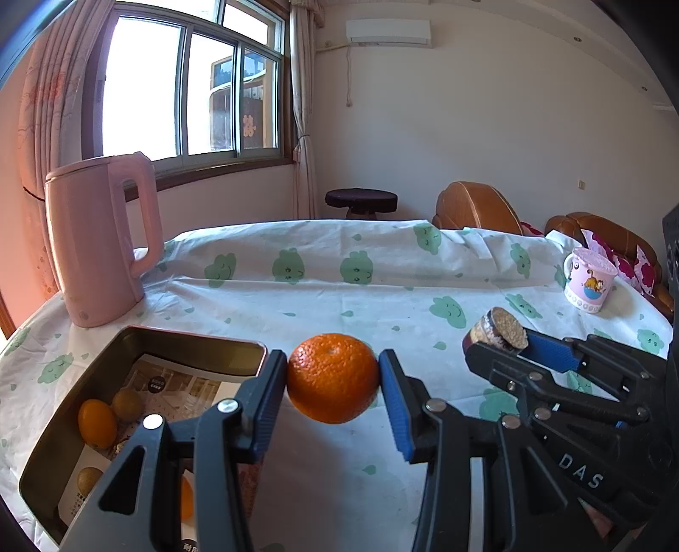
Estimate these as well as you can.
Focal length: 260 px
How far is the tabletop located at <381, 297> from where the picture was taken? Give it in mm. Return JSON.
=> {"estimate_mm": 315}
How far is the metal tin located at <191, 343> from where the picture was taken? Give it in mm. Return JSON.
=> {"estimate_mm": 183}
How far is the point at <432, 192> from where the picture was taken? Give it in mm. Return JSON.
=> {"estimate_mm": 2189}
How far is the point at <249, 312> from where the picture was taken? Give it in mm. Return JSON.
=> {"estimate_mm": 275}
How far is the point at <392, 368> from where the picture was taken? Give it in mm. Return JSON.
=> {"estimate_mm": 102}
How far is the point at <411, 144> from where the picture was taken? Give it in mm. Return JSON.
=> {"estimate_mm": 2030}
